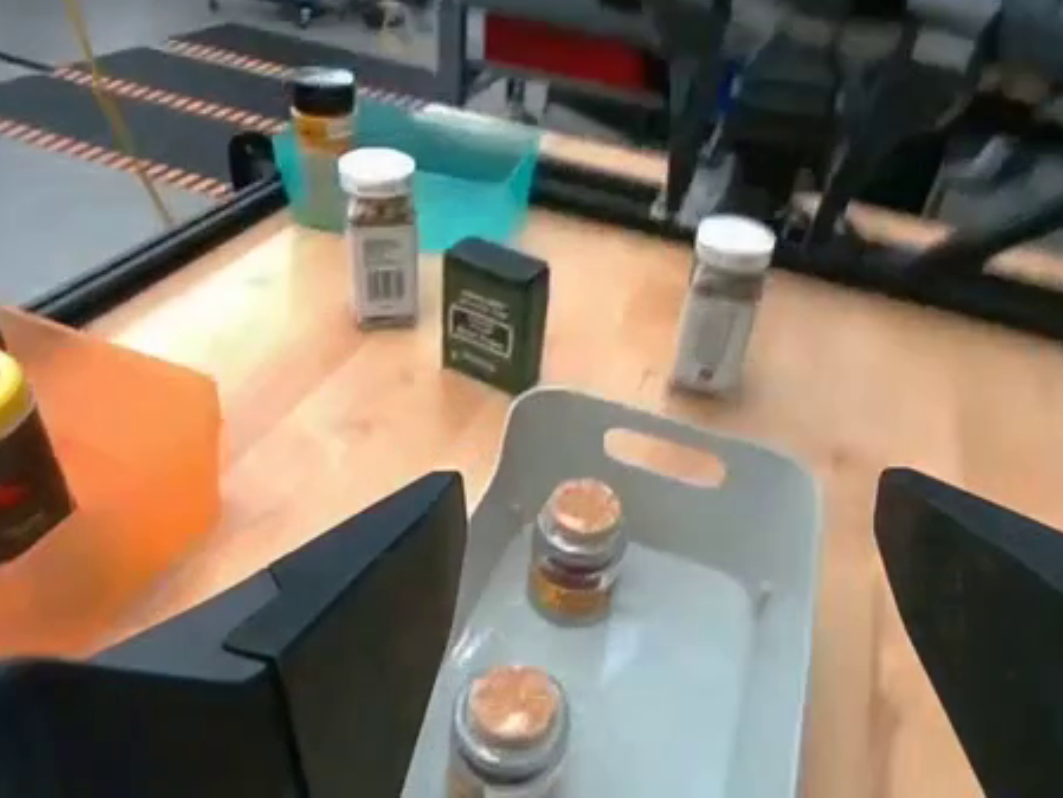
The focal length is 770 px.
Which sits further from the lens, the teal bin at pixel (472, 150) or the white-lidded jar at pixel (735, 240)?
teal bin
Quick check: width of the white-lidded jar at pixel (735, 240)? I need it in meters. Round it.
0.04
